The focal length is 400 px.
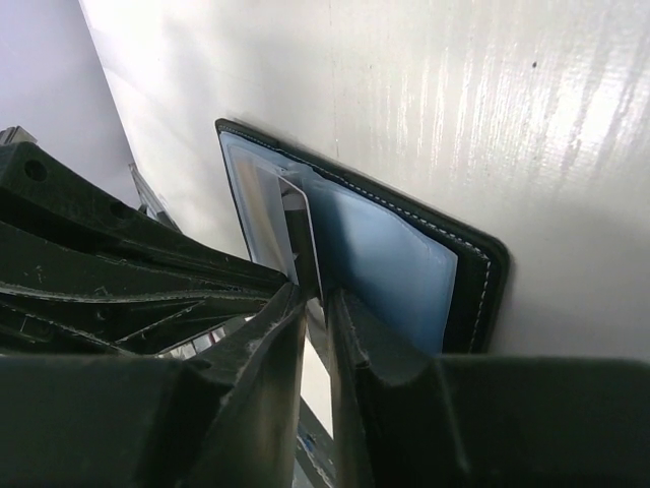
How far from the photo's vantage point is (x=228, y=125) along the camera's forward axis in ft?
0.627

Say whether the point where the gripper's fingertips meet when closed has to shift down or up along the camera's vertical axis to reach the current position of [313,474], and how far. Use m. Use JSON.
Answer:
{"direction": "down", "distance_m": 0.179}

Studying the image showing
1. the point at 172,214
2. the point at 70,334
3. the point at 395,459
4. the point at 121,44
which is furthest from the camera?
the point at 172,214

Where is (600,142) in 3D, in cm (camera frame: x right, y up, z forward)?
(4.5, 1.6, 6.3)

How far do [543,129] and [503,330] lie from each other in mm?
49

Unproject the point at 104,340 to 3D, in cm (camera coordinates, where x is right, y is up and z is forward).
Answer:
(-9.7, -4.4, 17.6)

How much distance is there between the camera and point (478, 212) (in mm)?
90

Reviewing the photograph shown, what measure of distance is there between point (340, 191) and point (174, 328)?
0.386ft

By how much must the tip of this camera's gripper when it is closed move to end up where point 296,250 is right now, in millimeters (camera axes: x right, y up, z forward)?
(-8, 15, 4)

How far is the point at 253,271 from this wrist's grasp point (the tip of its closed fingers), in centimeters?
4.2

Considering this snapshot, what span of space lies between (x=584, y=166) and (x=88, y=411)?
0.076 m

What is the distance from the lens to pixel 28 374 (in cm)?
3.2

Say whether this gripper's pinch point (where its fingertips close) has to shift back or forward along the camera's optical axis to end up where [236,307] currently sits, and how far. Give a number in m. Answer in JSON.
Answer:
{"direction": "forward", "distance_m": 0.039}

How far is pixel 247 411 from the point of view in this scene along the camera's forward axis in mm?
48

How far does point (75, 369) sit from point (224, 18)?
0.169 metres

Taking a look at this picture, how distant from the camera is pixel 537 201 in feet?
0.250

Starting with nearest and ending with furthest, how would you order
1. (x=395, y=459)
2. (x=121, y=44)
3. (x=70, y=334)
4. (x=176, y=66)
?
(x=395, y=459)
(x=70, y=334)
(x=176, y=66)
(x=121, y=44)

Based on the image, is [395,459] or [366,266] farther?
[366,266]

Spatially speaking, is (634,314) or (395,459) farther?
(634,314)

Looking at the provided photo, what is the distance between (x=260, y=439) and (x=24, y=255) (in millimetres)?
124

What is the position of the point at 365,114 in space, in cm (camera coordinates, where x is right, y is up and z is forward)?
(1.2, 3.5, 11.0)

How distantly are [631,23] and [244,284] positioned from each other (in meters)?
0.154

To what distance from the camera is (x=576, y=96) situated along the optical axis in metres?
0.064

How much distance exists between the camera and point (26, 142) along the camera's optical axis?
0.143m

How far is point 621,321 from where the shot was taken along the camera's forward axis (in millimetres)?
71

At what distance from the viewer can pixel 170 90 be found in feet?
0.926

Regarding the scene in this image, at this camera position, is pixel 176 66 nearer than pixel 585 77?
No
